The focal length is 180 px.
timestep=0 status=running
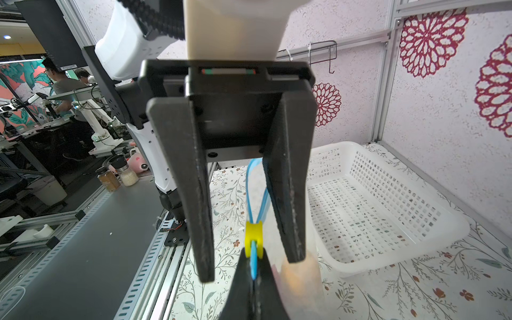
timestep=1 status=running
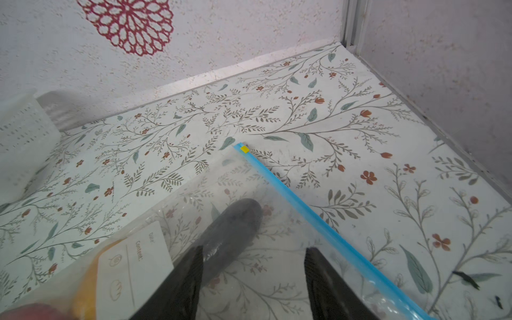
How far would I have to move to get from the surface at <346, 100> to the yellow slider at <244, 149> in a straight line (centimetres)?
approx. 18.7 cm
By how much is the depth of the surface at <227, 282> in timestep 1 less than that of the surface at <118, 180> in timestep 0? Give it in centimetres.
64.3 cm
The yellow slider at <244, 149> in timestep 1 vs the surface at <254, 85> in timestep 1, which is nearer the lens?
the yellow slider at <244, 149> in timestep 1
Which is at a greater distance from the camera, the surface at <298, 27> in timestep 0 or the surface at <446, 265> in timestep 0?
the surface at <298, 27> in timestep 0
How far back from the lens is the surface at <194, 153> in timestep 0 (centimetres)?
approx. 8.1 cm
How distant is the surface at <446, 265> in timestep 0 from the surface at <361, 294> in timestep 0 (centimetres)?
approx. 18.5 cm
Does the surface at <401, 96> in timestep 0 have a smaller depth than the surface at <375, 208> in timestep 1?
no
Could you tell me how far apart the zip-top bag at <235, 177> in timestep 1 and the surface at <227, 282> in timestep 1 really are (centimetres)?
approx. 12.1 cm
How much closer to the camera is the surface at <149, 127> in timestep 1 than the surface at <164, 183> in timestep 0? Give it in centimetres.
9.5 cm
